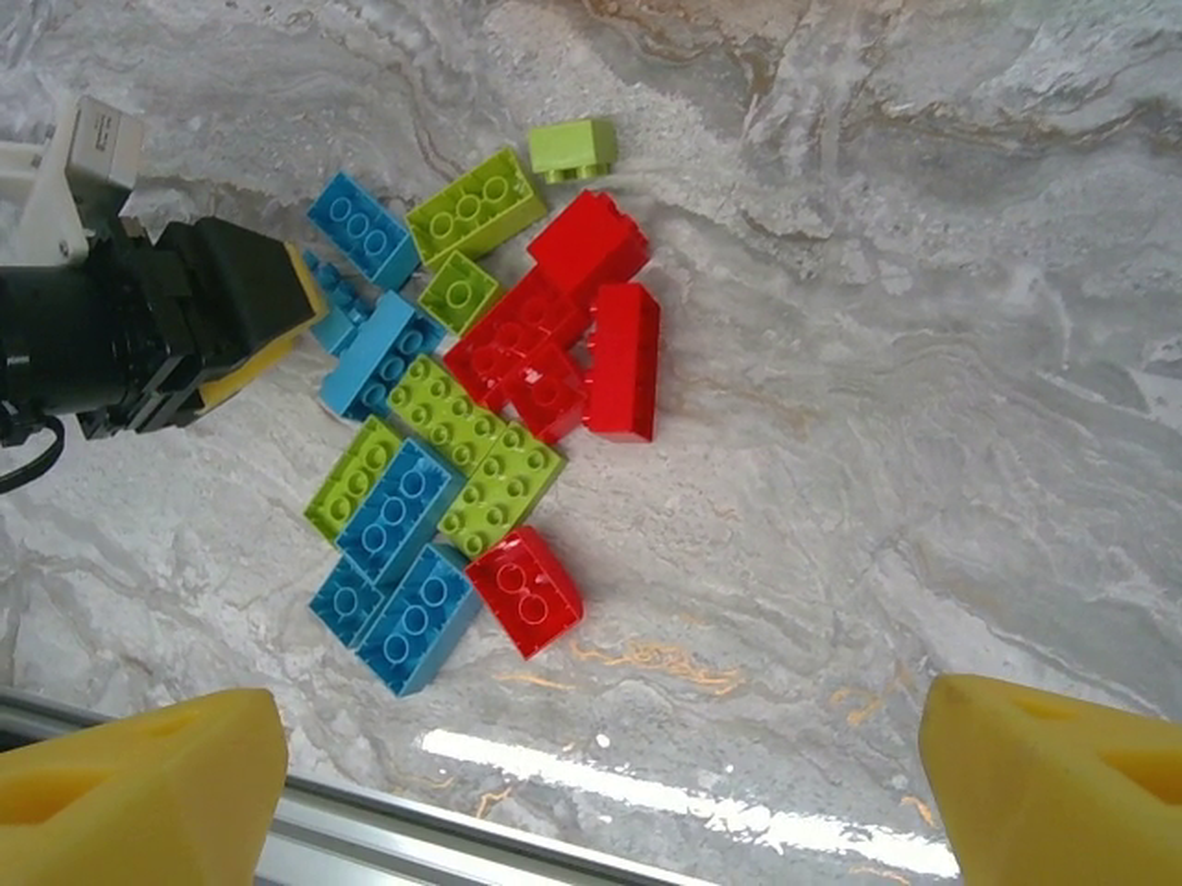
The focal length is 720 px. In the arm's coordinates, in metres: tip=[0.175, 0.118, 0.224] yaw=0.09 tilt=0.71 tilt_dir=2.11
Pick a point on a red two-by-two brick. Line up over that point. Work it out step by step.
Red two-by-two brick: pixel (519, 576)
Spot straight below the gripper: (788, 622)
Gap right in the image ≈ -0.110 m
Gap up in the image ≈ 0.021 m
Image right, in the arm's axes = (cos(yaw), sin(yaw)) = (cos(0.09), sin(0.09)) = (0.996, 0.090)
Image up, in the arm's axes = (-sin(yaw), cos(yaw)) = (-0.090, 0.996)
Move = gap right · image right + gap up · image up = -0.110 · (0.996, 0.090) + 0.021 · (-0.090, 0.996) = (-0.111, 0.011) m
New position = tip + move = (0.175, 0.118) + (-0.111, 0.011) = (0.064, 0.129) m
Length of the move = √((-0.111)² + 0.011²) = 0.112 m
Lined up already (within 0.02 m)? 0.112 ≥ 0.02, so no
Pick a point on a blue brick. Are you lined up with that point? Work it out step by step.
Blue brick: pixel (409, 641)
Spot straight below the gripper: (788, 622)
Gap right in the image ≈ -0.164 m
Gap up in the image ≈ -0.007 m
Image right, in the arm's axes = (cos(yaw), sin(yaw)) = (cos(0.09), sin(0.09)) = (0.996, 0.090)
Image up, in the arm's axes = (-sin(yaw), cos(yaw)) = (-0.090, 0.996)
Move = gap right · image right + gap up · image up = -0.164 · (0.996, 0.090) + (-0.007) · (-0.090, 0.996) = (-0.163, -0.022) m
New position = tip + move = (0.175, 0.118) + (-0.163, -0.022) = (0.012, 0.096) m
Length of the move = √((-0.163)² + (-0.022)²) = 0.164 m
Lined up (within 0.02 m)? 0.164 ≥ 0.02, so no
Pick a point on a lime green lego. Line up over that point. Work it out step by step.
Lime green lego: pixel (490, 203)
Spot straight below the gripper: (788, 622)
Gap right in the image ≈ -0.121 m
Gap up in the image ≈ 0.196 m
Image right, in the arm's axes = (cos(yaw), sin(yaw)) = (cos(0.09), sin(0.09)) = (0.996, 0.090)
Image up, in the arm's axes = (-sin(yaw), cos(yaw)) = (-0.090, 0.996)
Move = gap right · image right + gap up · image up = -0.121 · (0.996, 0.090) + 0.196 · (-0.090, 0.996) = (-0.138, 0.184) m
New position = tip + move = (0.175, 0.118) + (-0.138, 0.184) = (0.037, 0.302) m
Length of the move = √((-0.138)² + 0.184²) = 0.230 m
Lined up already (within 0.02 m)? 0.230 ≥ 0.02, so no
